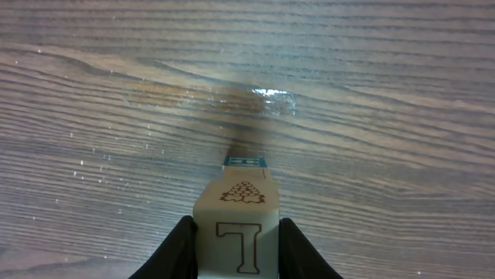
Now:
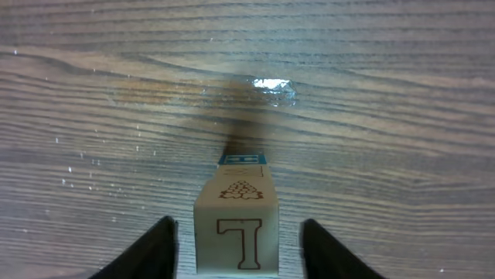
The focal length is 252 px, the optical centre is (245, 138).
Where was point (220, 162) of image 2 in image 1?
[224, 163]
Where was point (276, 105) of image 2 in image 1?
[277, 113]
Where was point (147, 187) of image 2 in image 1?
[153, 182]
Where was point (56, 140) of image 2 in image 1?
[70, 135]
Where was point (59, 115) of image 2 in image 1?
[75, 111]
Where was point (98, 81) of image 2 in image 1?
[114, 82]
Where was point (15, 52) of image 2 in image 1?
[39, 51]
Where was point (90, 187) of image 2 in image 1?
[100, 180]
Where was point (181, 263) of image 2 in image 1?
hidden
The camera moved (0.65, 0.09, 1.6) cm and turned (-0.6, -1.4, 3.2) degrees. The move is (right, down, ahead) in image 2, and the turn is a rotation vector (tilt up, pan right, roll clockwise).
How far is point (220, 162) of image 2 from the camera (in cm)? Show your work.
In image 1: (224, 163)
Lens distortion: small
With the camera's turn undone = (224, 163) rotated by (0.6, 1.4, -3.2) degrees = (232, 161)
Disparity in x = 232 − 220 = 12 px
Pixels from centre = 232 − 245 = -13 px
Depth = (focal length × move right − pixels from centre × move ahead) / disparity = (252 × 0.65 − (-13) × 1.6) / 12 = (163.8 − (-20.8)) / 12 = 184.6 / 12 = 15.4 cm
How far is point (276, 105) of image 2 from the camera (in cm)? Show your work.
In image 1: (277, 113)
Lens distortion: small
With the camera's turn undone = (277, 113) rotated by (0.6, 1.4, -3.2) degrees = (282, 108)
Disparity in x = 282 − 276 = 6 px, too small to triangulate
Depth by eye ≈ 17.4 cm
